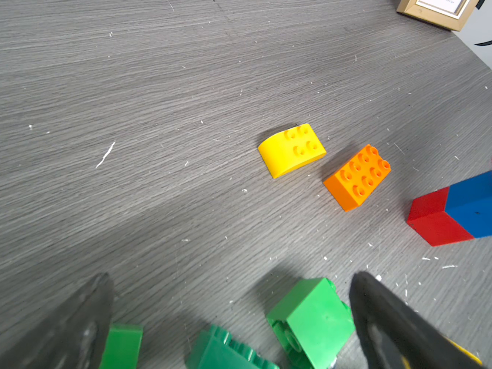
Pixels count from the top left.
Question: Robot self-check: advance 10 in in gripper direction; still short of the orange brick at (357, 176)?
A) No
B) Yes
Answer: A)

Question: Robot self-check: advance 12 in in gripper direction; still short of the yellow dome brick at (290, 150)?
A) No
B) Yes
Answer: A)

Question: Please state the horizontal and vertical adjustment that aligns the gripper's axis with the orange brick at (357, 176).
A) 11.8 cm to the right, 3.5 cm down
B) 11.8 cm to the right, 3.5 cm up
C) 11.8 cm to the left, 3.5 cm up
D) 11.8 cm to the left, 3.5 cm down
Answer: A)

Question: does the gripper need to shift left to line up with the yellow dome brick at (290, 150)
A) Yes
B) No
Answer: B)

